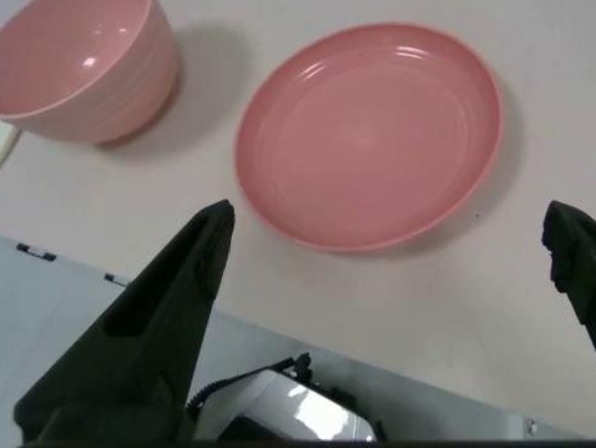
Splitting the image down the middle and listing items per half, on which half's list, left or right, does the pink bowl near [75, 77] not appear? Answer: Right
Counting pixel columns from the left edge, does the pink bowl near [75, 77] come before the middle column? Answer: Yes
